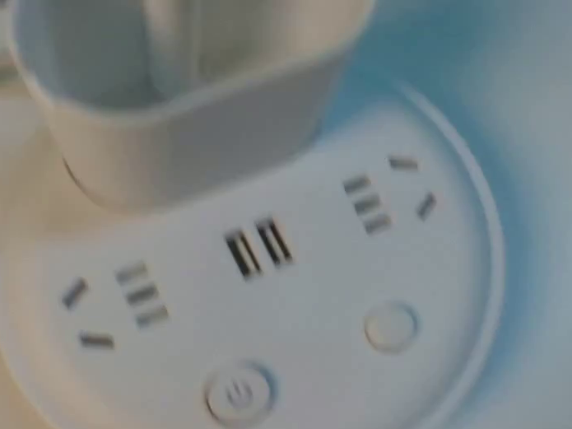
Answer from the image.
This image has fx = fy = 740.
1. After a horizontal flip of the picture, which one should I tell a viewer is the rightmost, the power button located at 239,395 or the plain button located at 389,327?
the power button
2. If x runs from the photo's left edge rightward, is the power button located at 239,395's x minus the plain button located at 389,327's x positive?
no
